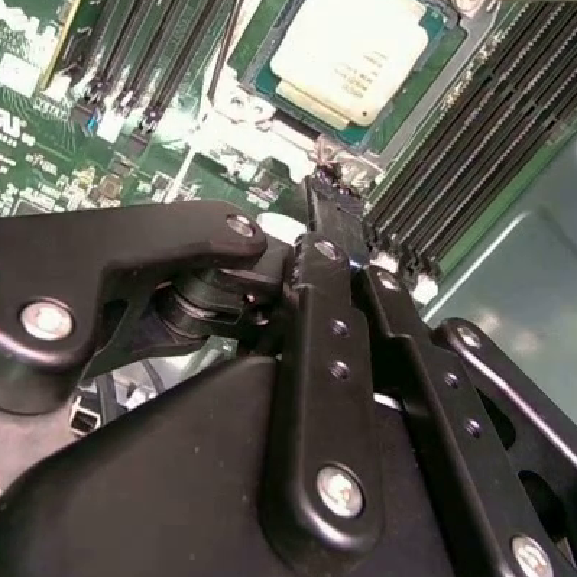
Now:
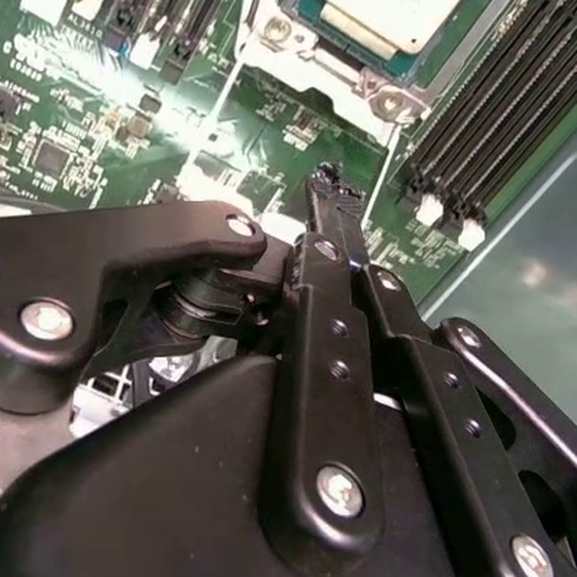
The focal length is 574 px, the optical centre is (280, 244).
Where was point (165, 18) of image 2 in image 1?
[131, 92]
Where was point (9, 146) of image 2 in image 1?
out of view
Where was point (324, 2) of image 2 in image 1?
[279, 79]
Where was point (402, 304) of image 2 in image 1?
on the gripper
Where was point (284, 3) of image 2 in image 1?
[242, 79]
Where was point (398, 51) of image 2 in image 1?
[350, 122]
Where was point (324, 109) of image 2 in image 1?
[282, 175]
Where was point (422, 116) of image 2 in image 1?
[377, 179]
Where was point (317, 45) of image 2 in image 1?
[274, 116]
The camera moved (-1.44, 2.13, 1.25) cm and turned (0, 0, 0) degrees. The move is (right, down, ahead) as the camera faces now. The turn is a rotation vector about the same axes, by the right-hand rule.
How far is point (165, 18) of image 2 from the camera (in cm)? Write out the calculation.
Same point in image 1: (131, 92)
Lens distortion: small
Without the rotation = (131, 92) rotated by (0, 0, 0) degrees = (131, 92)
Disparity in y = 92 - 18 = 74 px
Pixels from centre = 92 - 244 = -152 px
Depth = (focal length * move down - pixels from centre * move ahead) / disparity = (574 * 2.13 - (-152) * 1.25) / 74 = (1222.62 - (-190)) / 74 = 1412.62 / 74 = 19.1 cm
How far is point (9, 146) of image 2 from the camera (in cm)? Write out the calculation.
Same point in image 1: out of view, so can't triangulate
Estimated depth: about 21.6 cm
